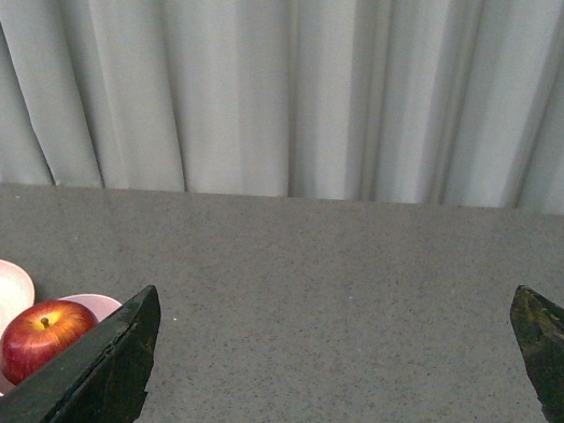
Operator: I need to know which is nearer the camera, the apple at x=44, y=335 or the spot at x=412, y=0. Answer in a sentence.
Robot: Between the spot at x=412, y=0 and the apple at x=44, y=335, the nearer to the camera turns out to be the apple at x=44, y=335.
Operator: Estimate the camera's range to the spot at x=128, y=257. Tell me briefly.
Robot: The depth of the spot at x=128, y=257 is 0.585 meters.
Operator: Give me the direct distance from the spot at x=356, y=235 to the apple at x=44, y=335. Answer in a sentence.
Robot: The distance of the spot at x=356, y=235 from the apple at x=44, y=335 is about 0.408 meters.
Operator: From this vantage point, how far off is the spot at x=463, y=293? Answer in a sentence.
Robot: The spot at x=463, y=293 has a depth from the camera of 0.516 meters.
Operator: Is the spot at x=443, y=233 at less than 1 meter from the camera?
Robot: Yes
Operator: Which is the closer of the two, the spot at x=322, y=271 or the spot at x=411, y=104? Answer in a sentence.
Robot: The spot at x=322, y=271 and the spot at x=411, y=104 differ in depth, and the closer of them is the spot at x=322, y=271.
